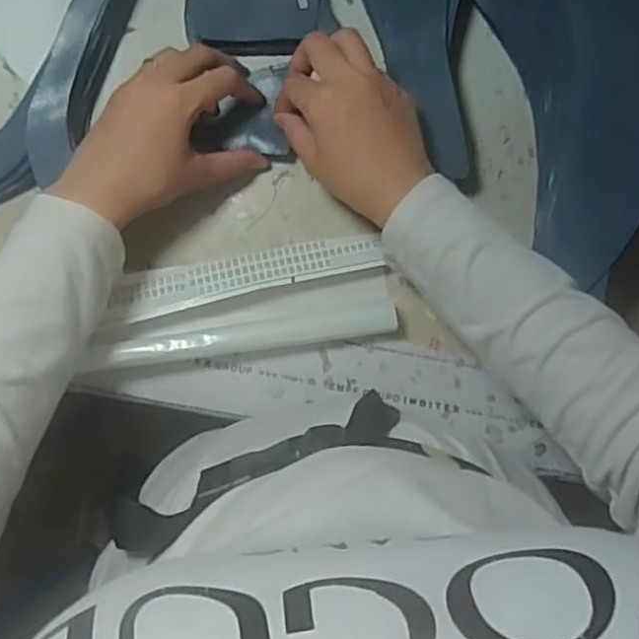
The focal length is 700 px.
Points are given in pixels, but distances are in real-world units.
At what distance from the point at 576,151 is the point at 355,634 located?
0.322m

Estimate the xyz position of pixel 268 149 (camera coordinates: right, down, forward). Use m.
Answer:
(-0.034, -0.115, 0.464)

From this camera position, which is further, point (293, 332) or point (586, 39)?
point (293, 332)

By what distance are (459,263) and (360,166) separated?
0.079 m

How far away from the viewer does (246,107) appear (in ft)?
1.513

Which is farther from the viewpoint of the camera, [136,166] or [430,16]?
[430,16]

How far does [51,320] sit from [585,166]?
31.4 centimetres

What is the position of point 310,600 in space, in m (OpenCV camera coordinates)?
(-0.002, 0.075, 0.198)

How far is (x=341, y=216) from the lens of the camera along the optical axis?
0.473m

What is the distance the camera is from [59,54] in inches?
17.09

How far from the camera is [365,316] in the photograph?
45.9 centimetres

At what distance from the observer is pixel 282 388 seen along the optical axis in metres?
0.469

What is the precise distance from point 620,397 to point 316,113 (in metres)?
0.224

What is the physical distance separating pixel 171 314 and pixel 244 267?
54 mm

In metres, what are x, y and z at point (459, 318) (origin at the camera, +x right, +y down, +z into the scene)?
(0.080, -0.001, 0.394)

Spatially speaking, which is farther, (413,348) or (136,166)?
(413,348)

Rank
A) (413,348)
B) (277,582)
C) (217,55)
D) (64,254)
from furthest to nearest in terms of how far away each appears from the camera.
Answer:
(413,348) → (217,55) → (64,254) → (277,582)

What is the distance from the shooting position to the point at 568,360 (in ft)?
1.165

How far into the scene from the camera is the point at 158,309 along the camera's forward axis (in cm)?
45.0

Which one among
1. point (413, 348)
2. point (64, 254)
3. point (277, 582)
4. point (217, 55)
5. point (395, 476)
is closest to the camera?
point (277, 582)

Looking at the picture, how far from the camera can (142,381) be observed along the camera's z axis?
1.527 feet

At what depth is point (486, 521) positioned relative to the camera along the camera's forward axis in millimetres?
315

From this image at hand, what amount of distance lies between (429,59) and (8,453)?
33.8 centimetres
